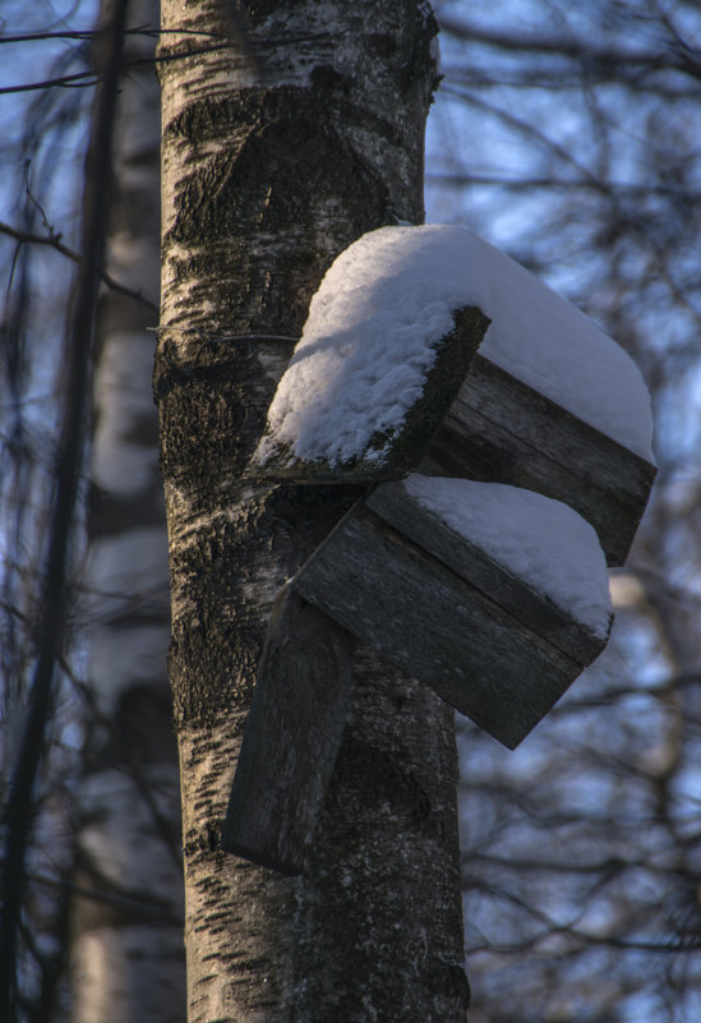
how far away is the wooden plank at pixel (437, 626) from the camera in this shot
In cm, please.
107.9 cm
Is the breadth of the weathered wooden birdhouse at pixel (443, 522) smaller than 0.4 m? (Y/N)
Y
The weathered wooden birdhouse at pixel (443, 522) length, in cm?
46.1 cm
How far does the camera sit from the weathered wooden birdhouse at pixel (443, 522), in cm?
108.3 cm
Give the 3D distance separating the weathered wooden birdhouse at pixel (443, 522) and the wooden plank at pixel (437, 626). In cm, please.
7.4 cm
